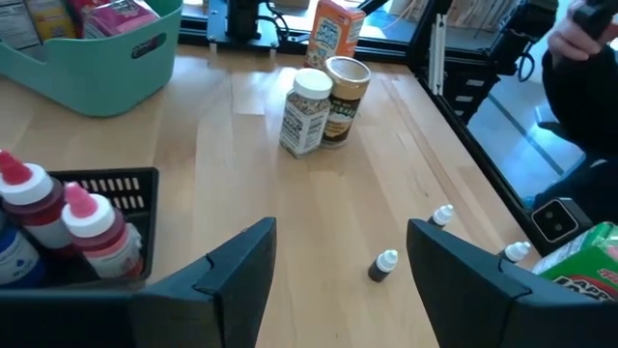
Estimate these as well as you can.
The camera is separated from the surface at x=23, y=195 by twenty-one centimetres.
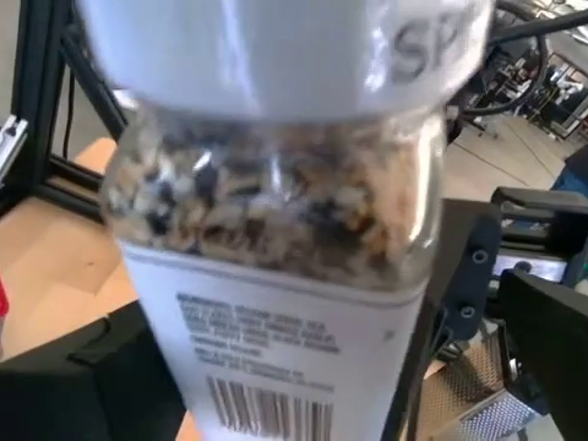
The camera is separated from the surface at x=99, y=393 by six centimetres.
